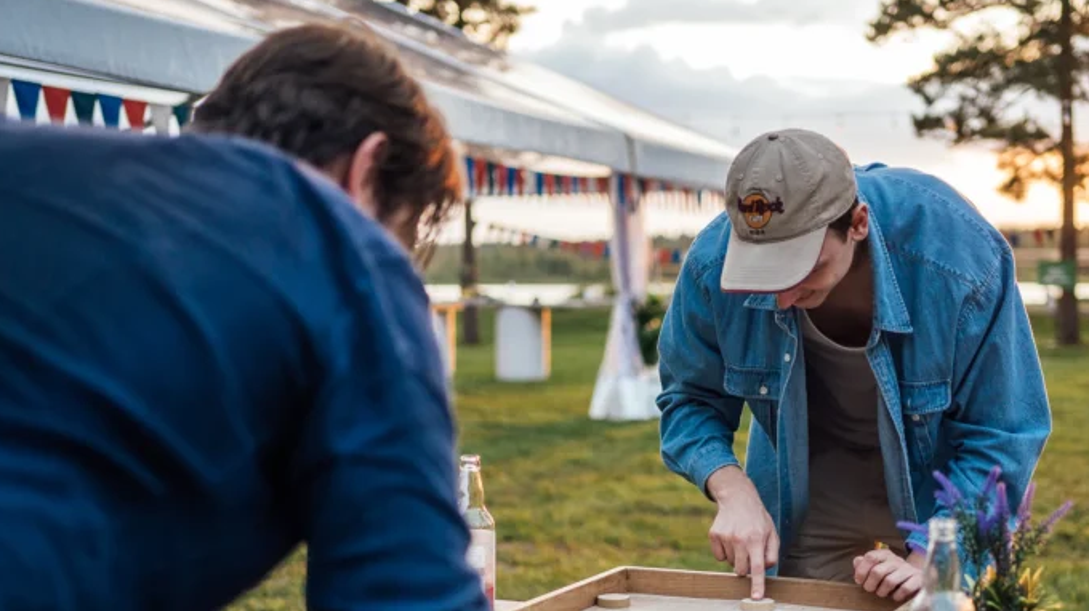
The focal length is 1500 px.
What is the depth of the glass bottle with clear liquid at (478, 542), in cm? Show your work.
Edge pixels: (469, 454), (493, 610)
True size ≈ 26.0 cm
Size in the image = √((493 - 469)² + (610 - 454)²) = 158 px
Distance from the camera = focal length × true size / size in the image = 1500 × 26.0 / 158 = 246.8 cm
